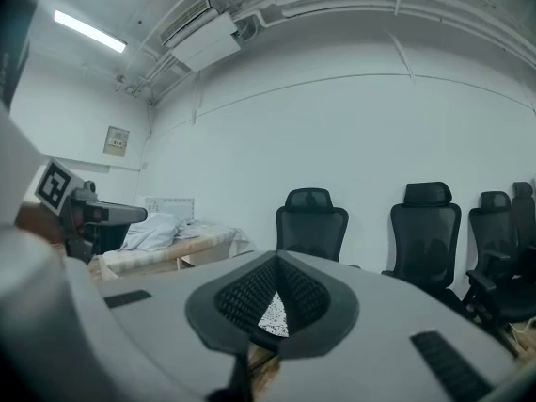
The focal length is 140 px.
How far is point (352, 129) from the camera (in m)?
1.004
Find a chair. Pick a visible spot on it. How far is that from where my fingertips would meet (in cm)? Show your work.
Where the fingertips would meet: at (272, 250), depth ≈ 10.7 cm
Chair: at (312, 222), depth ≈ 95.5 cm
Forward = object depth - fingertip depth = 95.5 - 10.7 = 84.8 cm
Right of the fingertips ≈ 22.8 cm
Down from the fingertips ≈ 21.7 cm
Straight-line distance = √(forward² + right² + down²) = √(84.8² + 22.8² + 21.7²) = 90.5 cm
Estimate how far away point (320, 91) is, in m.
1.122
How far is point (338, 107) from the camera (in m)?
1.052
